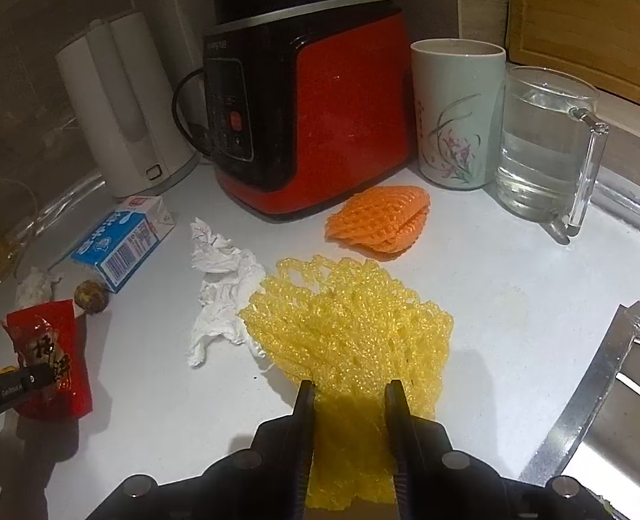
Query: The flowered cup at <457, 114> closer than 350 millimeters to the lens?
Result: yep
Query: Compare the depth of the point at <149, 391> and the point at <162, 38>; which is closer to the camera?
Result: The point at <149, 391> sits closer.
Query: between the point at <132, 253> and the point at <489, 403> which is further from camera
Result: Farther: the point at <132, 253>
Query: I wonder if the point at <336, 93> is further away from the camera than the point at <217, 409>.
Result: yep
